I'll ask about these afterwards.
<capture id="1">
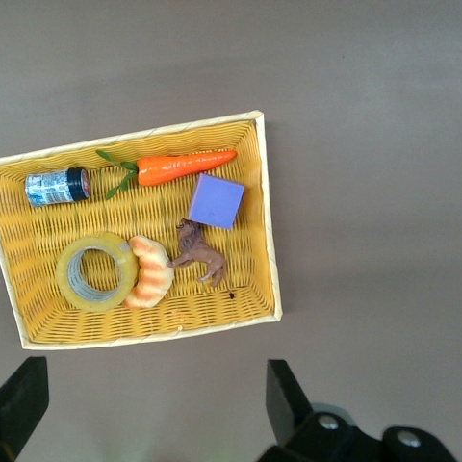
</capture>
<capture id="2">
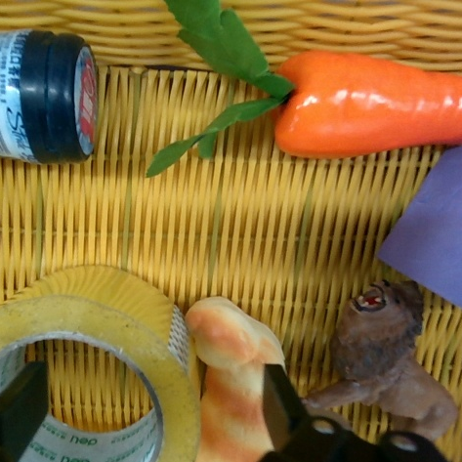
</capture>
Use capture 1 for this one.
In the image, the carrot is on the left.
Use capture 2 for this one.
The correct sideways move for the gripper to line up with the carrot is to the right.
